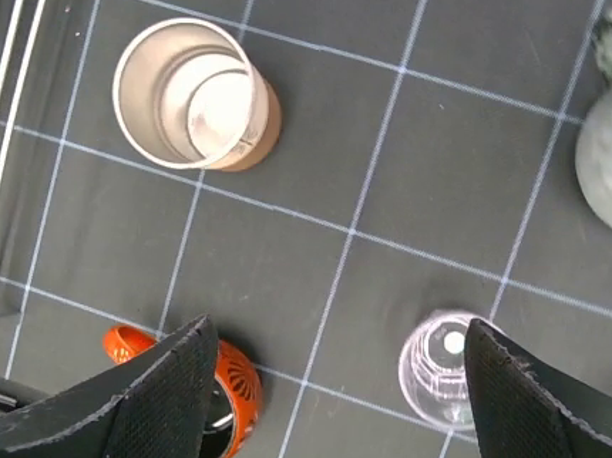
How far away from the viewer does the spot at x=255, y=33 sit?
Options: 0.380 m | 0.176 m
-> 0.380 m
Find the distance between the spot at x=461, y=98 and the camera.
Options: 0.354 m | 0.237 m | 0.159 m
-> 0.354 m
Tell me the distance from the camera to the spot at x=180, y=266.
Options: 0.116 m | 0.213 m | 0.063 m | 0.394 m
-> 0.394 m
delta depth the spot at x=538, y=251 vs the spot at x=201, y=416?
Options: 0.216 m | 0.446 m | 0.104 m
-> 0.216 m
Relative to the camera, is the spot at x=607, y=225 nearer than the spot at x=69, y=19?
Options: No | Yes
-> Yes
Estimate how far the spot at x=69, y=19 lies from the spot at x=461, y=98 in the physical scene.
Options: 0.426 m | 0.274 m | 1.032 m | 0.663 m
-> 0.274 m
